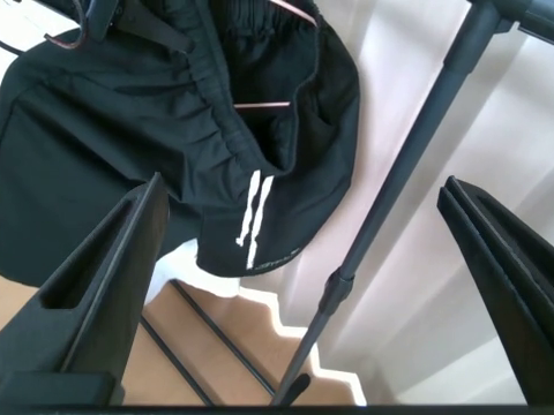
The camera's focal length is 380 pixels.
<question>Roughly how much farther back than the point at <130, 90> is the point at <455, 351>?
(A) 12 inches
(B) 19 inches</question>
<answer>(B) 19 inches</answer>
<question>Does the point at <510, 225> fall at a range of less than 8 inches from the camera?
(A) Yes
(B) No</question>
<answer>(A) Yes</answer>
<question>Any idea how far the point at <66, 378> is from the point at <510, 225>? Round it.</question>
<answer>5 inches.</answer>
<question>Pick the farther one: the point at <111, 179> or the point at <305, 384>.
(A) the point at <305, 384>
(B) the point at <111, 179></question>
<answer>(A) the point at <305, 384></answer>
<question>How much distance lies between the point at <111, 179> and the point at <455, 351>, point to point?
(A) 15 inches
(B) 33 inches</question>
<answer>(B) 33 inches</answer>
<question>How far is the point at <84, 123> from where the picture was taken?
(A) 9 inches
(B) 3 inches
(C) 15 inches
(D) 5 inches</question>
<answer>(C) 15 inches</answer>
